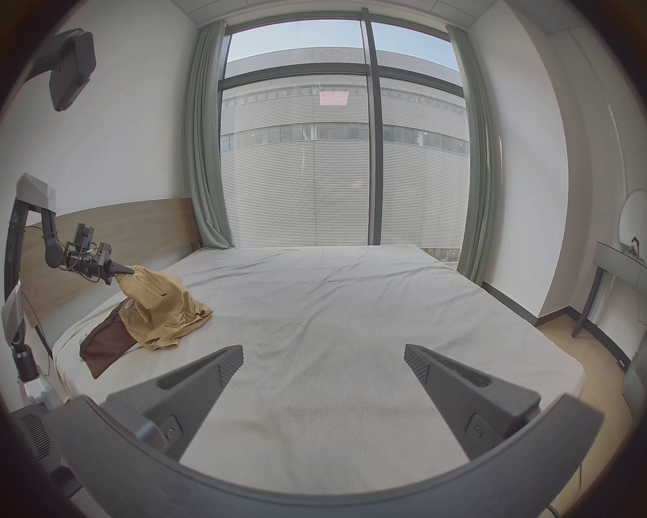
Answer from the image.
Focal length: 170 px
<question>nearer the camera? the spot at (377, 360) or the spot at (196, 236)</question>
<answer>The spot at (377, 360)</answer>
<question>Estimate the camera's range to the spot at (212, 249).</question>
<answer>Roughly 1.36 m</answer>
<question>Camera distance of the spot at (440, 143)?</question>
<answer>Roughly 1.22 m</answer>
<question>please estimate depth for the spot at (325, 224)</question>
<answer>Roughly 1.56 m</answer>
